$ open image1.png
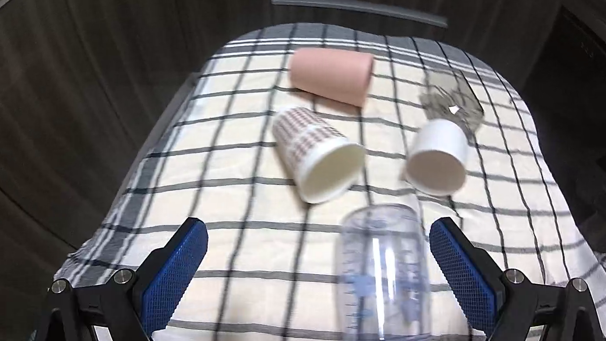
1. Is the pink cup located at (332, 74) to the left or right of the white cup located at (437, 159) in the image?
left
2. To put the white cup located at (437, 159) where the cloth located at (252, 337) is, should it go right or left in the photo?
left
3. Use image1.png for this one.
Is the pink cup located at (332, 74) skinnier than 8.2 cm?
yes
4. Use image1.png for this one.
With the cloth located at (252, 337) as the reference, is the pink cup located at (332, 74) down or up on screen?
up
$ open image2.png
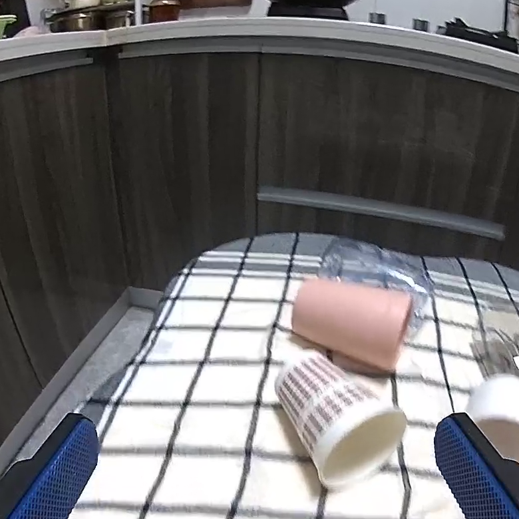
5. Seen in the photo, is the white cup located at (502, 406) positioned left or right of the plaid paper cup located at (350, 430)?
right
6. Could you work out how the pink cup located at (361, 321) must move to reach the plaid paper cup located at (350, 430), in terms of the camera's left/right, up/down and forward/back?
left: 3.4 cm, down: 6.3 cm, back: 12.1 cm
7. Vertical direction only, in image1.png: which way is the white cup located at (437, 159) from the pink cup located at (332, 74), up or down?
down
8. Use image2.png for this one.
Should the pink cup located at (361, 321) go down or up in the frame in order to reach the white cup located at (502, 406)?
down
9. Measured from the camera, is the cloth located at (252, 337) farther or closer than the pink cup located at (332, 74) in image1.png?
closer
